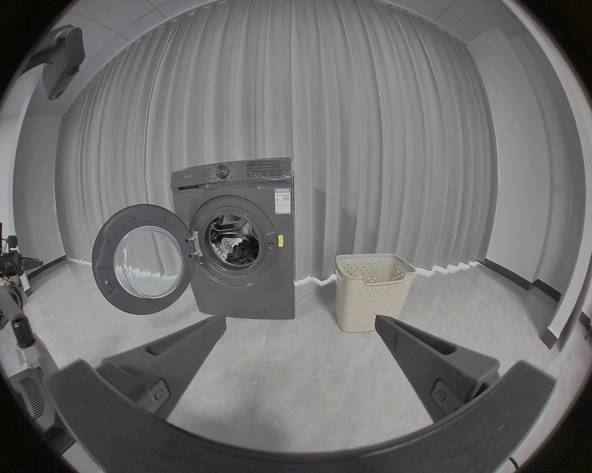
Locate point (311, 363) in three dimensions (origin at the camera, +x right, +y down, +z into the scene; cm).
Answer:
(6.4, 55.6, 58.5)

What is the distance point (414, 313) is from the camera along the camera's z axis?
796mm

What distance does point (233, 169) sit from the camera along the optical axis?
2.065ft

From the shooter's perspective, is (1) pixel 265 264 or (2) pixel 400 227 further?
(2) pixel 400 227

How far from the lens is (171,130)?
89.2cm

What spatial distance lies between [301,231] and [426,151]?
1173 millimetres

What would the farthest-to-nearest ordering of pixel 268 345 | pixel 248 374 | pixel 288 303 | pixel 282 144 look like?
pixel 282 144, pixel 288 303, pixel 268 345, pixel 248 374

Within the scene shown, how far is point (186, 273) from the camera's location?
65.5 cm

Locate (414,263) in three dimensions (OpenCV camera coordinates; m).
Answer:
(1.035, 0.242, 1.201)

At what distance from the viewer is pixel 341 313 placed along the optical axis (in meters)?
0.759

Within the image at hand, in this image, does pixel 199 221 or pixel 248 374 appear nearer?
pixel 248 374

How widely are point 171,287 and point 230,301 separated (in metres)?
0.327

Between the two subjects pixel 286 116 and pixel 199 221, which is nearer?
pixel 199 221

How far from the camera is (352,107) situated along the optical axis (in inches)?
34.80

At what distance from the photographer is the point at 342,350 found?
64.1 cm

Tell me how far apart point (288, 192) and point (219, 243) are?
64.2cm

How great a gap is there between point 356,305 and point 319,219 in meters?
0.646

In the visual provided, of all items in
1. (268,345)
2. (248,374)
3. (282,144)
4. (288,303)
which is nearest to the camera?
(248,374)

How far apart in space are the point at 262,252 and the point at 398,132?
1237 mm

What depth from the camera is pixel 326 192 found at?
1064mm

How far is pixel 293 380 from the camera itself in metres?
0.509

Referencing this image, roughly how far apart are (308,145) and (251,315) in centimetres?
112.0

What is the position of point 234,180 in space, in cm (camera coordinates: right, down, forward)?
(-26.4, -23.8, 63.5)
